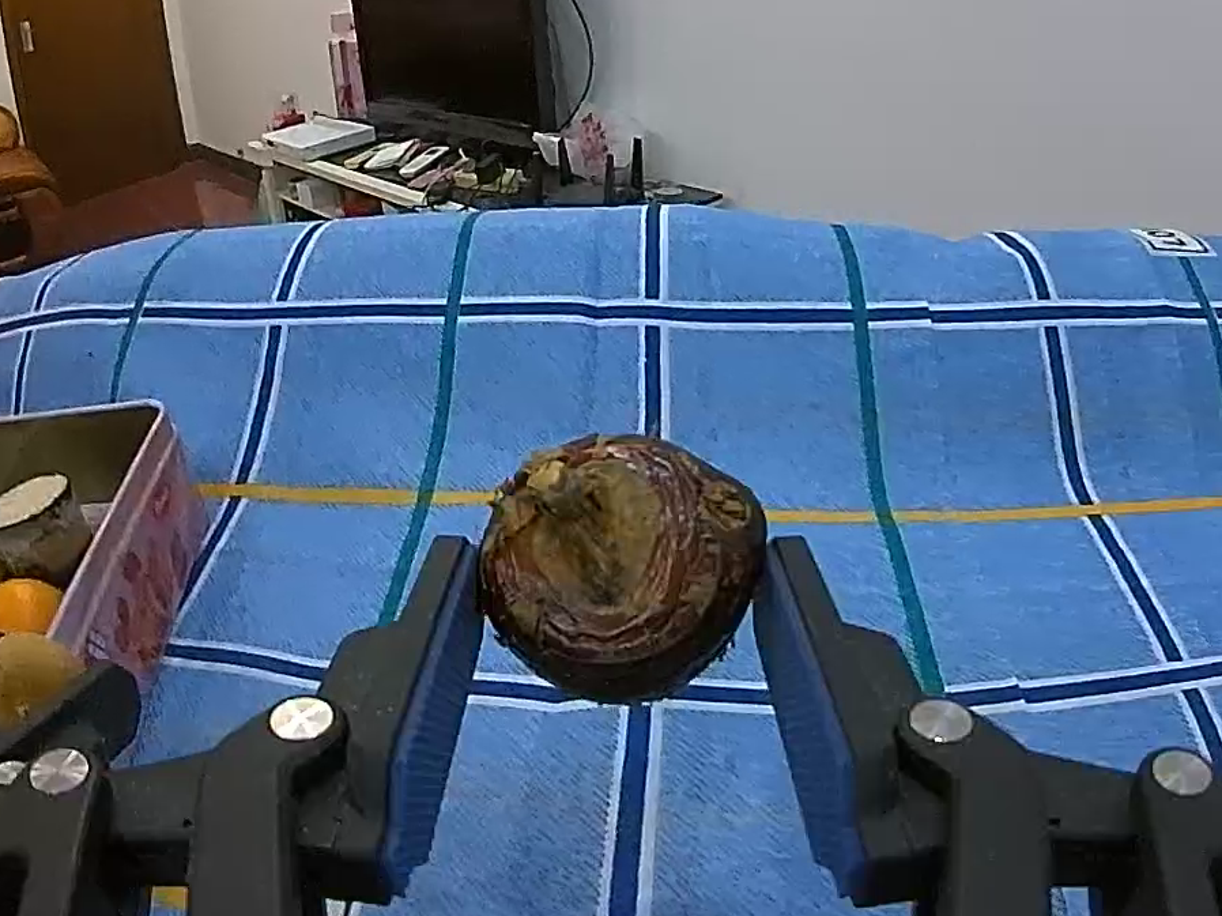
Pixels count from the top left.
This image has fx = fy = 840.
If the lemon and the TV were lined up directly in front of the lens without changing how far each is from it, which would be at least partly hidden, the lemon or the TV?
the TV

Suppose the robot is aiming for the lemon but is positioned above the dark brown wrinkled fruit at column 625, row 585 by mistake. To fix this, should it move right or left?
left

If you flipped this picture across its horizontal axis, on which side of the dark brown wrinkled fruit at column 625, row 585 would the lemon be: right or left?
left

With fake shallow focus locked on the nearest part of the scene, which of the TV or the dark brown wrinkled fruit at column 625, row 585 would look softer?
the TV

